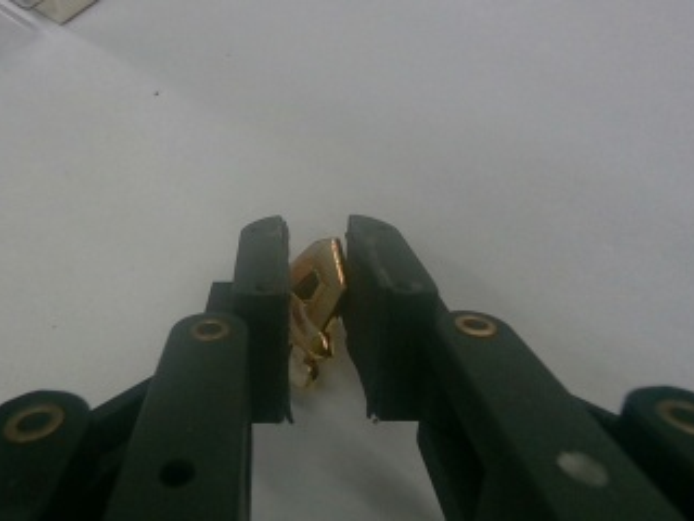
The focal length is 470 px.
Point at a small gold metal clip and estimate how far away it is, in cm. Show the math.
Location: (317, 276)
Edge pixels: (318, 242), (318, 376)
Size in pixels = 376 - 242 = 134 px
True size: about 3.0 cm
Depth = focal length * true size / size in pixels = 470 * 3.0 / 134 = 10.5 cm
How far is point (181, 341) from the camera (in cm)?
7.0
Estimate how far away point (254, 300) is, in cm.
7.8
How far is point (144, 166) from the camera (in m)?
0.148
